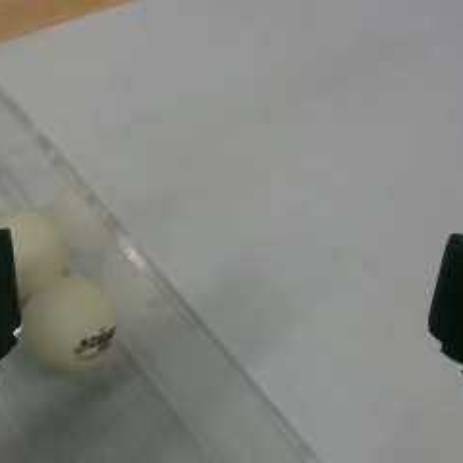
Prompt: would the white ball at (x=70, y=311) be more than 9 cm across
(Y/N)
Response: N

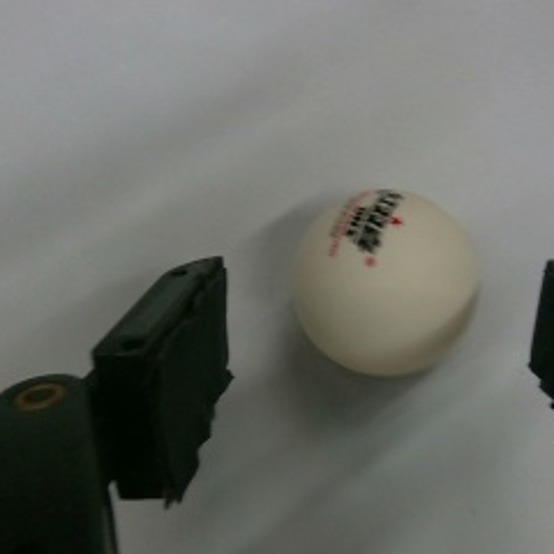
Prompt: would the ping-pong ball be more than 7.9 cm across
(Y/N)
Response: N

